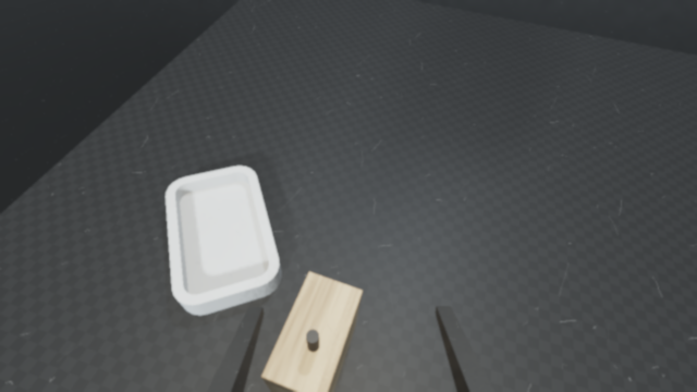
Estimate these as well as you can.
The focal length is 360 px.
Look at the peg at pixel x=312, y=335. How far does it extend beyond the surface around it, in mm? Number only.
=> 20
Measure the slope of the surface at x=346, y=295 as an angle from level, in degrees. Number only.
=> 0
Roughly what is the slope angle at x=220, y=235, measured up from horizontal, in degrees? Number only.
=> 0
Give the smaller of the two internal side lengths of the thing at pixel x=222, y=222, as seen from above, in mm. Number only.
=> 70
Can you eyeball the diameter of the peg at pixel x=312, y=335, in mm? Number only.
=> 8
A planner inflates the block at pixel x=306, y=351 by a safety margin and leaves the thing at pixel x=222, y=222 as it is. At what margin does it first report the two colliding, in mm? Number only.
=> 38
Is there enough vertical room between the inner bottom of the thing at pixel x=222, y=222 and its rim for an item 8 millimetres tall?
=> Yes
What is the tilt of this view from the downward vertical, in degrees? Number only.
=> 37
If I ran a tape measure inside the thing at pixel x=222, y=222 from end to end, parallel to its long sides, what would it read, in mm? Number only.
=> 121
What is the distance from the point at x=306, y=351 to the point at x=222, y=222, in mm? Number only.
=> 177
